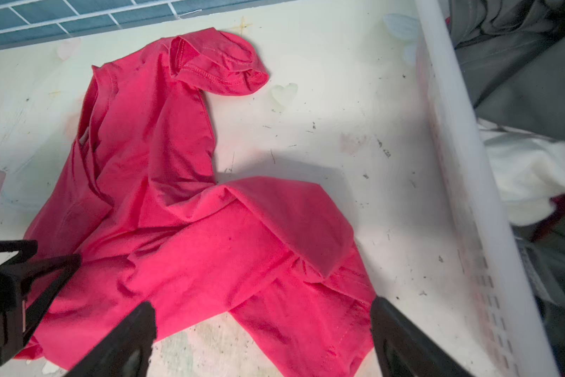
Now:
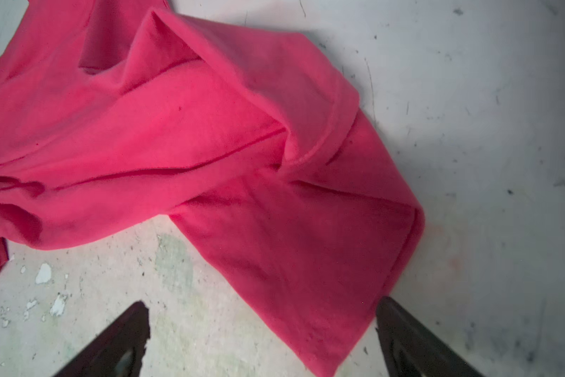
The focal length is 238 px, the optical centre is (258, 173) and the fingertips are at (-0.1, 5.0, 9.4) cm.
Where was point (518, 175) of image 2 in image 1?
[401, 287]
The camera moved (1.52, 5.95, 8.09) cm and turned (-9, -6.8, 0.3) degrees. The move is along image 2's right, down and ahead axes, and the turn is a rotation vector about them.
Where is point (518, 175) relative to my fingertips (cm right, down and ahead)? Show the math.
Match in image 1: (401, 287)
Lens distortion: small
With the camera's turn undone = (401, 287) rotated by (9, 6.8, -0.3) degrees = (432, 250)
Parallax in x = 432 − 518 = -86 px
Pixels from centre = 432 − 258 = 174 px
Depth = (focal length × move right − pixels from centre × move ahead) / parallax = (238 × 1.52 − 174 × 8.09) / (-86) = (361.76 − 1407.66) / (-86) = -1045.9 / (-86) = 12.2 cm
Right of the camera = (x − centre x) × depth / focal length = (518 − 258) × 12.2 / 238 = 13.3 cm
Down from the camera = (y − centre y) × depth / focal length = (175 − 173) × 12.2 / 238 = 0.1 cm
From the fingertips = (right, down, depth) − fingertips = (13.3, 0.1, 12.2) − (-0.1, 5.0, 9.4) = (13.4, -4.9, 2.8) cm
Between the fingers? no
